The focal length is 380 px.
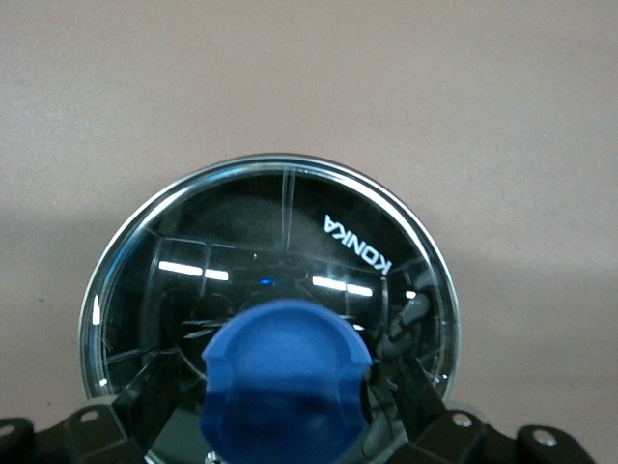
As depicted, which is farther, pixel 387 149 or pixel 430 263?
pixel 387 149

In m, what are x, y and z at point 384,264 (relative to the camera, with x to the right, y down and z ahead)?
(0.035, 0.013, 0.179)

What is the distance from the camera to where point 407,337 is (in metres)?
0.18

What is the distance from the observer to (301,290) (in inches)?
7.07

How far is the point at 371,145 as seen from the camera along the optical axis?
25.5 centimetres

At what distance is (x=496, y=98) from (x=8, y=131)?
1.057ft

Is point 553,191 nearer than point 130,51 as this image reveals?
No

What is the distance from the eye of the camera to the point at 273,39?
244 mm

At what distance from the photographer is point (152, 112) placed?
23.8cm

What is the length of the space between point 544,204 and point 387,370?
0.628ft

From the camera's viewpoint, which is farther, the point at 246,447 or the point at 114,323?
the point at 114,323

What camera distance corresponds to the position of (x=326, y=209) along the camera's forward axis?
0.585 ft

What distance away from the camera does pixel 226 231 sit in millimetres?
179

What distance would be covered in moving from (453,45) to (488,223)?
0.13 m

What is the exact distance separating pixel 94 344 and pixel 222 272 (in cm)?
6.2

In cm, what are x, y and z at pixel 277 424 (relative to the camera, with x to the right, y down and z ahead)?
(-1.2, 6.5, 12.8)

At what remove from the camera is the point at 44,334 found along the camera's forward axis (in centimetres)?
23.9

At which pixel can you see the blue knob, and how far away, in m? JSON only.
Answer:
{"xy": [285, 373], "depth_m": 0.130}
